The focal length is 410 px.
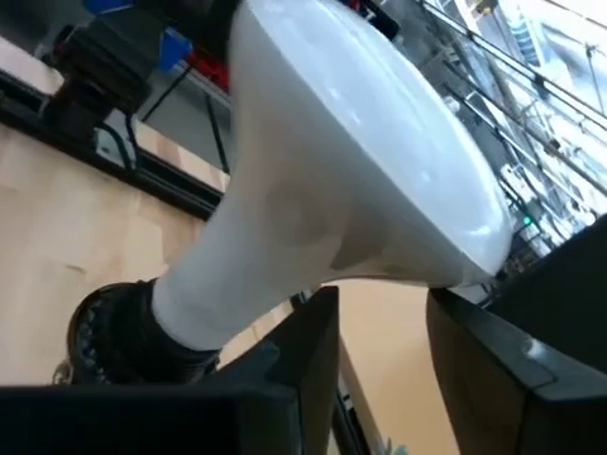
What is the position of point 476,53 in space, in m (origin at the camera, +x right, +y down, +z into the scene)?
(2.107, -2.126, 4.780)

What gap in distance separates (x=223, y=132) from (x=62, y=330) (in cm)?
309.1

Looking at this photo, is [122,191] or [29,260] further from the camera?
[122,191]

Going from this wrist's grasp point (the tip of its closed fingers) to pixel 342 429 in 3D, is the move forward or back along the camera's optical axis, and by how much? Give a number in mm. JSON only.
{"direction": "forward", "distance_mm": 402}

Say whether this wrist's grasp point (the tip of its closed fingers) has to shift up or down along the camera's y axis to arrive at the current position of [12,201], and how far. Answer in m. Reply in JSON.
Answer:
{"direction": "up", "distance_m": 0.043}

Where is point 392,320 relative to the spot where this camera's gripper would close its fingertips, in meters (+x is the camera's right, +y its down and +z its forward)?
(0.177, 0.187, 0.780)

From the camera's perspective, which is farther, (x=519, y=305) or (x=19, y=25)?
(x=19, y=25)

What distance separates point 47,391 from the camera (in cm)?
3.6

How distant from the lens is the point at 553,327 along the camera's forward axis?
1053 millimetres

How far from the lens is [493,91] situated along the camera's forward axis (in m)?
4.852

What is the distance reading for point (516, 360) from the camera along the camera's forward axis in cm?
6.2

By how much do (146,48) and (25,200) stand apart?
0.206 m

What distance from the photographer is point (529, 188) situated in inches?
190.01

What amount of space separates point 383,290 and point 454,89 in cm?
485.1

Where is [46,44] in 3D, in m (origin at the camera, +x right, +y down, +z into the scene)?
(-1.218, -0.870, 2.062)

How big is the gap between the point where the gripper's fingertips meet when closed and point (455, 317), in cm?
2.8

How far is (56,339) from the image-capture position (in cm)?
34.1

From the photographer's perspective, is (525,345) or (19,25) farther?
(19,25)

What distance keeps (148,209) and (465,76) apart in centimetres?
526.3

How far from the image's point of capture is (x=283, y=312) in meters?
0.610

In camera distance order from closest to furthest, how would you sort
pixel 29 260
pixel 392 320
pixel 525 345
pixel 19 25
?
1. pixel 525 345
2. pixel 29 260
3. pixel 392 320
4. pixel 19 25

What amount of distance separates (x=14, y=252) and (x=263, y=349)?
1.253 ft

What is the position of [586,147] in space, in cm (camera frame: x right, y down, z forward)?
(323.3, -92.3, 434.1)

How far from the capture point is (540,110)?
460.6 cm

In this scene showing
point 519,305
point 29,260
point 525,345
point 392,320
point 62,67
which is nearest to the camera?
point 525,345

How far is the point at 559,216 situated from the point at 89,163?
17.100 ft

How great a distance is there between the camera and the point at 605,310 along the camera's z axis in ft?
3.235
